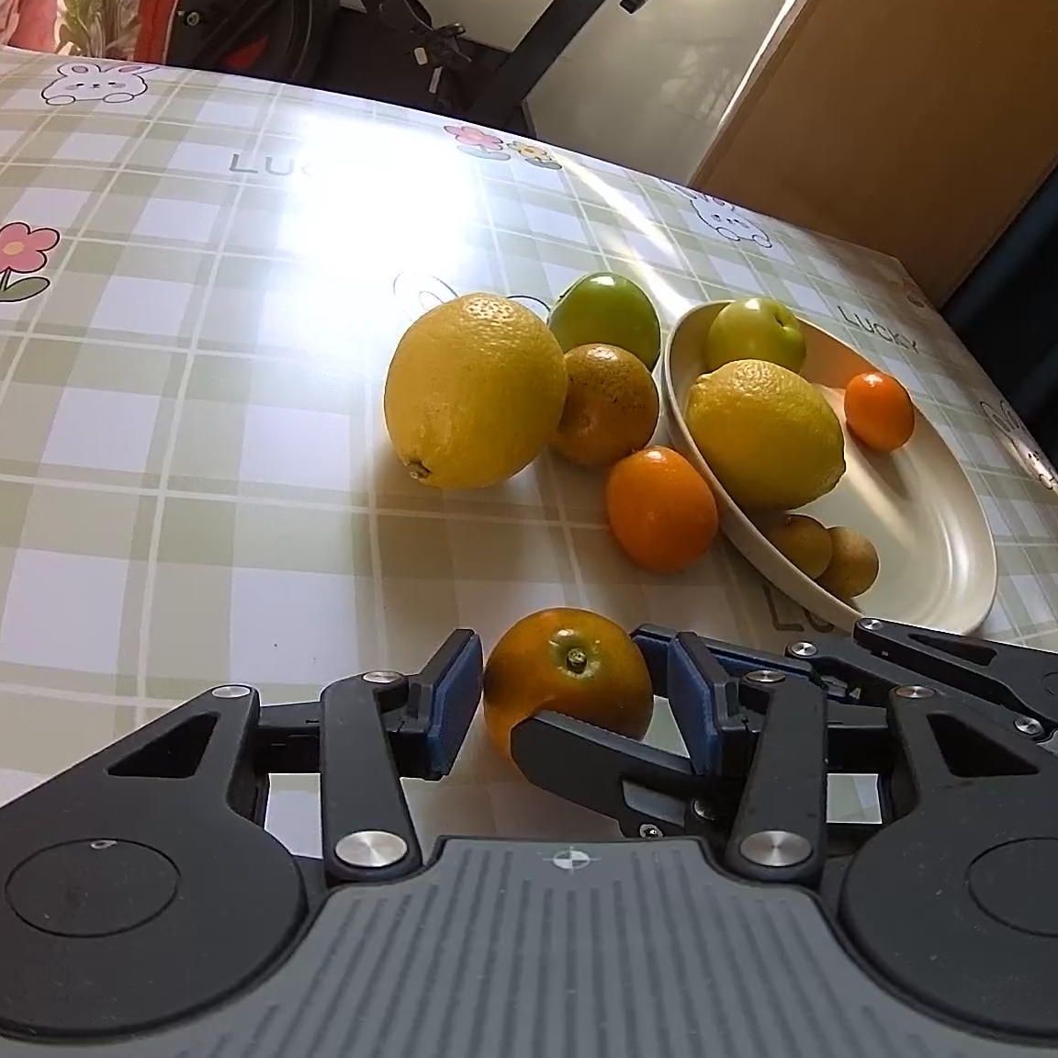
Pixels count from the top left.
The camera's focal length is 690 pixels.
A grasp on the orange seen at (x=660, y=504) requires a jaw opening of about 0.034 metres.
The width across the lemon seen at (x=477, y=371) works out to 0.053 metres.
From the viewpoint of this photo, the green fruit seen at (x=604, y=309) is 0.250 metres away.
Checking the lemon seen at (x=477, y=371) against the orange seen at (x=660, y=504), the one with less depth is the lemon.
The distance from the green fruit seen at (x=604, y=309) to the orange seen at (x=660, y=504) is 0.082 metres.
